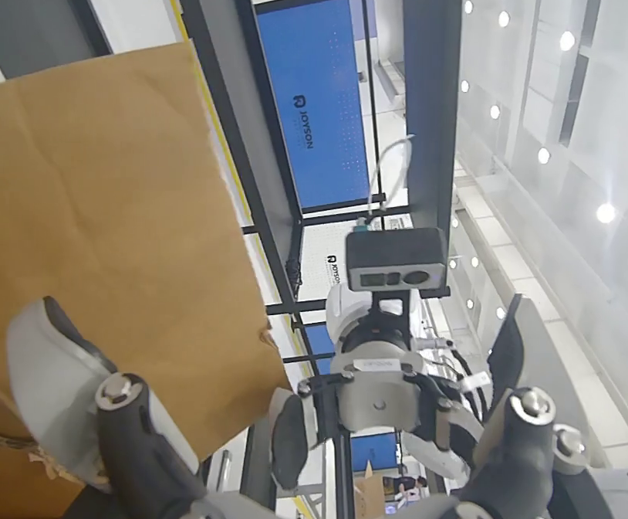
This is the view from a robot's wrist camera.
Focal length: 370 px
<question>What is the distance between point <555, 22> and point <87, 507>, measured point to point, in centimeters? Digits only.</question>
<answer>610.2</answer>
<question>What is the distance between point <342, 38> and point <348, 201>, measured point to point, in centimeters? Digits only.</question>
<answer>127.0</answer>
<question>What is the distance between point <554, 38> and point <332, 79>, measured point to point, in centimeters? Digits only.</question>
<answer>377.3</answer>
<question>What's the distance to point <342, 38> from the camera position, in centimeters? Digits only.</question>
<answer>249.8</answer>
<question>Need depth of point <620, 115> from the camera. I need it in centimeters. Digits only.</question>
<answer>410.6</answer>
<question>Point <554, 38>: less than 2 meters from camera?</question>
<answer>No.</answer>
